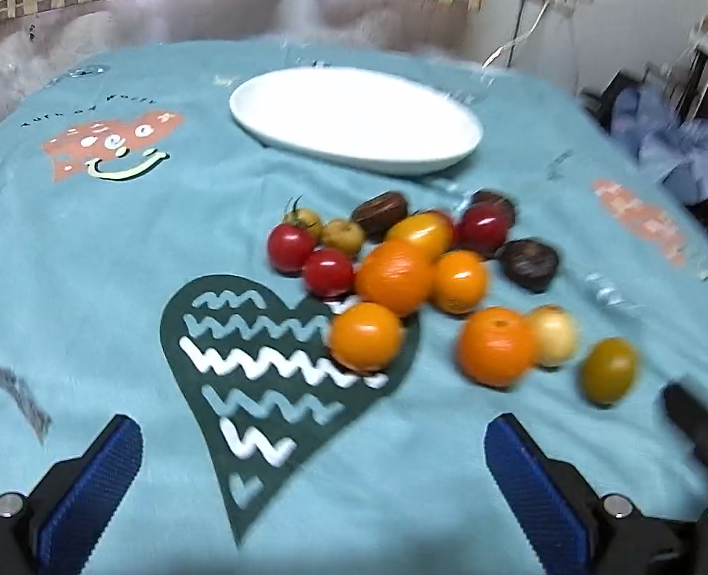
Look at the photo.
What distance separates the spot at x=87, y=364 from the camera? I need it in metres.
~0.192 meters
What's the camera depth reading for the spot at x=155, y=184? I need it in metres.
~0.308 meters
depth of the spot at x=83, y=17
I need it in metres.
~0.833 meters
